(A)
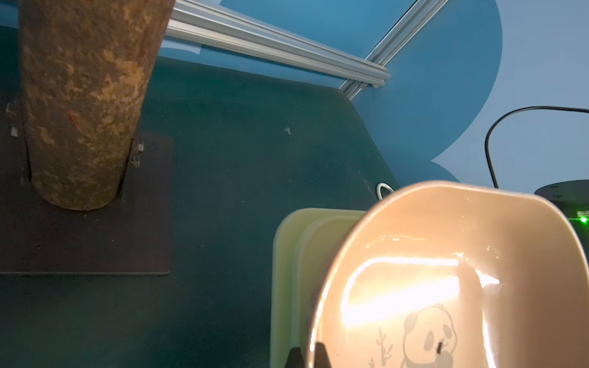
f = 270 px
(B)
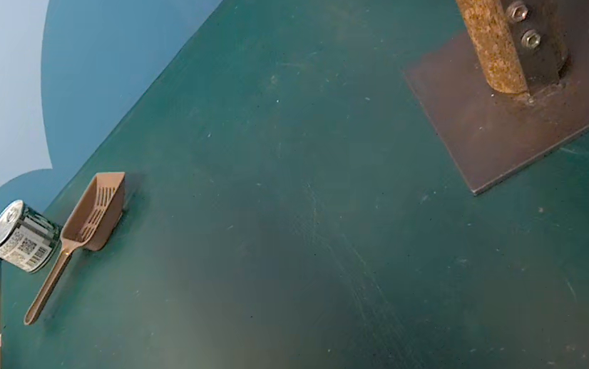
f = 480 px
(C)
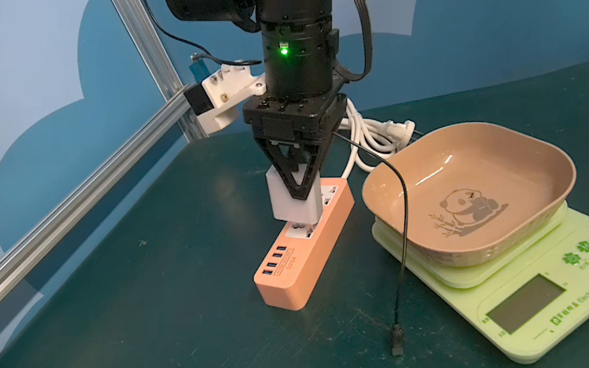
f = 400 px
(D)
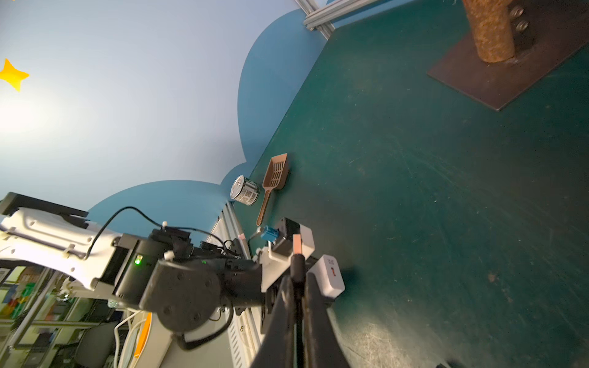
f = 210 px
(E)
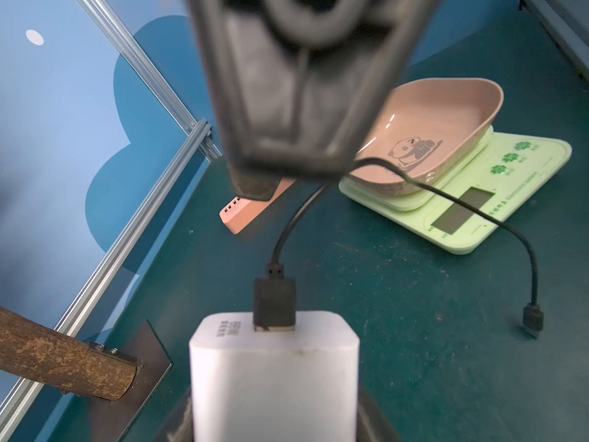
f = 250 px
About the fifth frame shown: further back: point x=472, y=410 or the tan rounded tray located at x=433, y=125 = tan rounded tray located at x=433, y=125
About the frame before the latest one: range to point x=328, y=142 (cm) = 50.7
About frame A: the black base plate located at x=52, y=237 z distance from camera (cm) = 19.6
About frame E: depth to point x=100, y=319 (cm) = 42.9
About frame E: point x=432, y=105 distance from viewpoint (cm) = 30.5
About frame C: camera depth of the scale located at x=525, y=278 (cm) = 30.4
